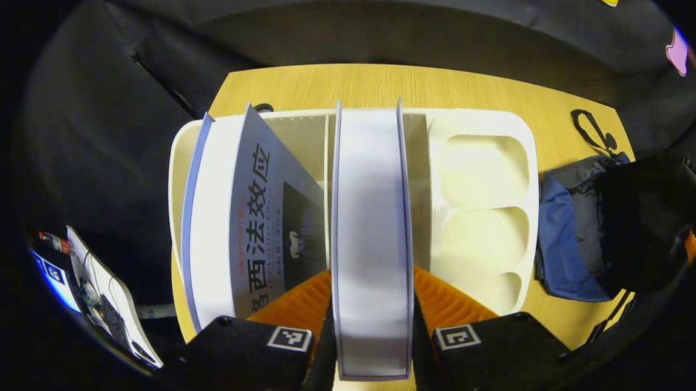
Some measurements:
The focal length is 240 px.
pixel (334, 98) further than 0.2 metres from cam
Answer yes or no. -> yes
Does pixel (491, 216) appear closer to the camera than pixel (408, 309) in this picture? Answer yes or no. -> no
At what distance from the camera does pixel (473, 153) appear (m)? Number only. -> 0.166
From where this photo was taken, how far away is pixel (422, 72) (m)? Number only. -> 0.396
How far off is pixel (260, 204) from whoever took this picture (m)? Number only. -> 0.133
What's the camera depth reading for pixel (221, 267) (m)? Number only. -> 0.096
